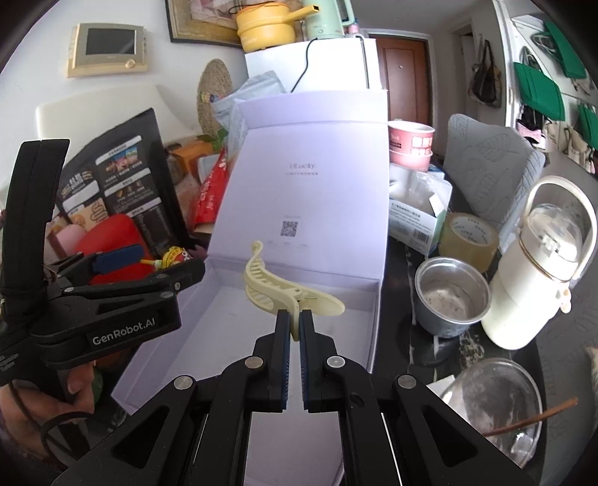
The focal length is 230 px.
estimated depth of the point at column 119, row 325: 0.077 m
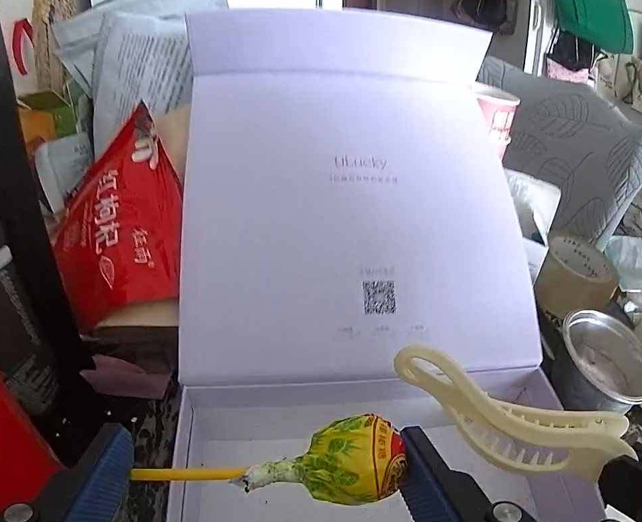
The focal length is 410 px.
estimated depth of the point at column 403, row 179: 0.264 m
